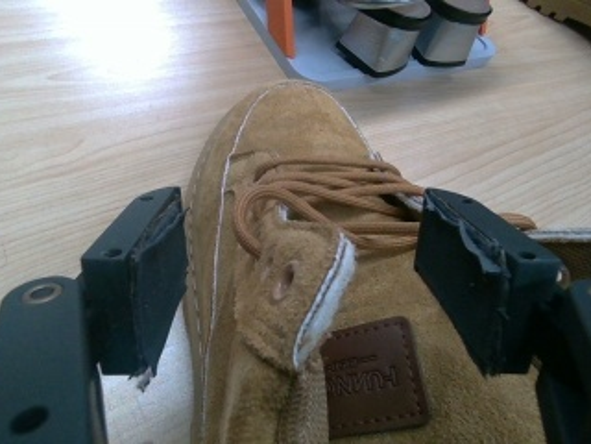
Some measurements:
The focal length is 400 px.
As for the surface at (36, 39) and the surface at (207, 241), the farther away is the surface at (36, 39).
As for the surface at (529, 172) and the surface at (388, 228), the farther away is the surface at (529, 172).
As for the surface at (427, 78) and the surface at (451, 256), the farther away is the surface at (427, 78).
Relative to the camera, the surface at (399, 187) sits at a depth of 15.9 cm.
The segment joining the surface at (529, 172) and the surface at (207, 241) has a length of 29.6 cm.
